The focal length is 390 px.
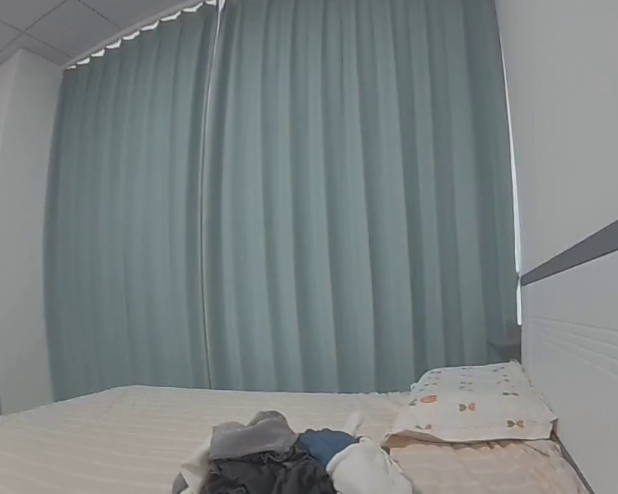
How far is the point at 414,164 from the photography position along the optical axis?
1.948m

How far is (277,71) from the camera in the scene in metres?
2.339

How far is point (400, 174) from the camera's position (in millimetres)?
1966

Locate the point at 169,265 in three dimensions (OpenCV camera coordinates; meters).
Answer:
(-0.868, 0.095, 2.452)

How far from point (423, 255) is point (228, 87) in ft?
5.221

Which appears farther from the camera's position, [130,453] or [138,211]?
[138,211]

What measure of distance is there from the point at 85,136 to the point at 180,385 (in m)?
2.047

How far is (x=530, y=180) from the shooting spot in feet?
4.088

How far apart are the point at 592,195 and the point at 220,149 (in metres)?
2.166

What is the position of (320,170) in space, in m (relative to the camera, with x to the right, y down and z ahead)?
(0.056, -0.409, 2.132)

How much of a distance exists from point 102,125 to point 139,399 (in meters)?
2.155

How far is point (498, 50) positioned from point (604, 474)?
2073 millimetres

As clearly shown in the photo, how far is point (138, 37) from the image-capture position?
2911mm

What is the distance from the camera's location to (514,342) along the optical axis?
1404 millimetres

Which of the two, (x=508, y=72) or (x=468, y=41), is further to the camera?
(x=468, y=41)

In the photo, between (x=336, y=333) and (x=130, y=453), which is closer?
(x=130, y=453)

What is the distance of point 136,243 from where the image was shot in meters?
2.589

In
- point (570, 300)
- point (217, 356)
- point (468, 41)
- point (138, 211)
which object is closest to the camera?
point (570, 300)

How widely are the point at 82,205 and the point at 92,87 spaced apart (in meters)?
0.974

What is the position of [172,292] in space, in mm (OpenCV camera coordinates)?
(-847, 258, 2418)

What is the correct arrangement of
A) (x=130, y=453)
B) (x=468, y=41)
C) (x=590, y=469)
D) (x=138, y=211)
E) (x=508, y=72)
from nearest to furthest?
(x=590, y=469)
(x=130, y=453)
(x=508, y=72)
(x=468, y=41)
(x=138, y=211)

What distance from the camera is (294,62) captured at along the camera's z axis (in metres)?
2.306

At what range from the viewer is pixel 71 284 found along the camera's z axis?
283.3cm
